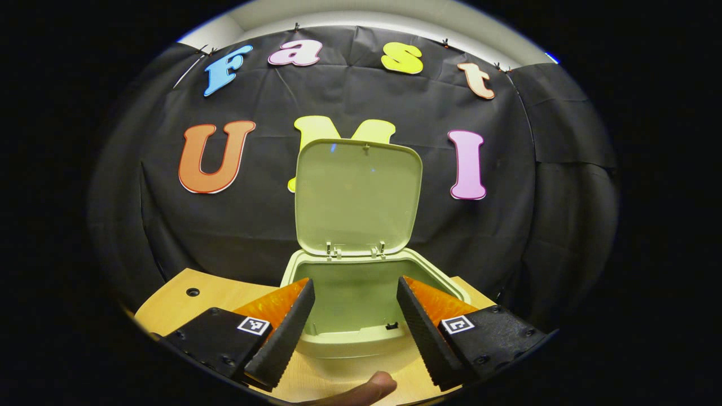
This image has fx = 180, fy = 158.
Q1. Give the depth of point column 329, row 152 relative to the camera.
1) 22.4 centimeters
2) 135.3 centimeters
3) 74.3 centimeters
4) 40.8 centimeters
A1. 1) 22.4 centimeters

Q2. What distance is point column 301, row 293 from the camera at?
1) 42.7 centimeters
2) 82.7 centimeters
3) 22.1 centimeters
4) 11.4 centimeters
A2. 4) 11.4 centimeters

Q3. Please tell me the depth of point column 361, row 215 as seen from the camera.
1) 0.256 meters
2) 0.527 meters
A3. 1) 0.256 meters

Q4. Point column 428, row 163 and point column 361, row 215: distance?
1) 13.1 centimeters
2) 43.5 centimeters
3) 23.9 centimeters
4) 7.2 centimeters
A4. 2) 43.5 centimeters

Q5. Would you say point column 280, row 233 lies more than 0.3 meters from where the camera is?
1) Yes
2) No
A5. 1) Yes

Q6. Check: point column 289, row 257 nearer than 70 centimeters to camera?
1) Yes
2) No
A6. 1) Yes

